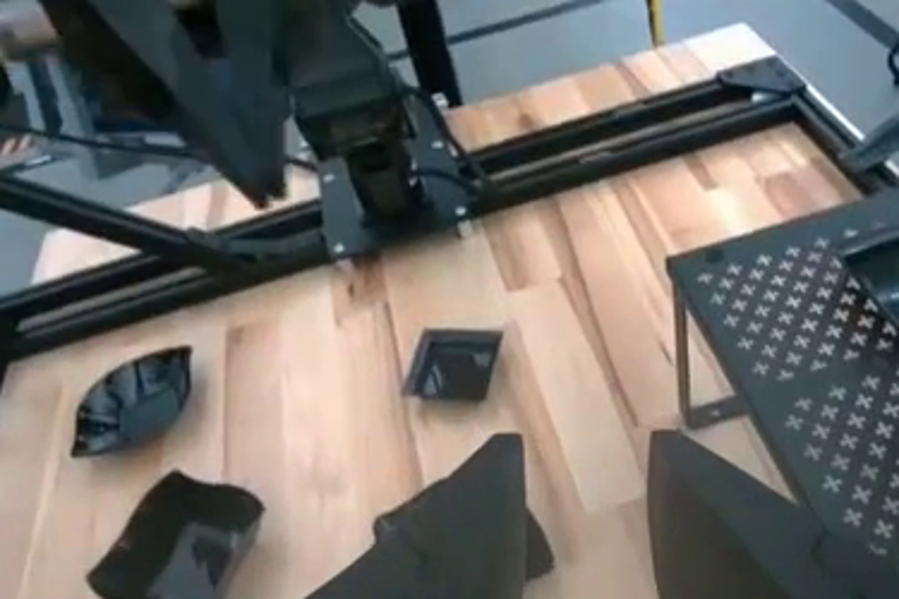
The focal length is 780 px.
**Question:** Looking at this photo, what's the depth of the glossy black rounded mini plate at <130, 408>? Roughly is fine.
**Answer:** about 22 in

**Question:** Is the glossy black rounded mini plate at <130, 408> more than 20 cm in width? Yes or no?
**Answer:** no

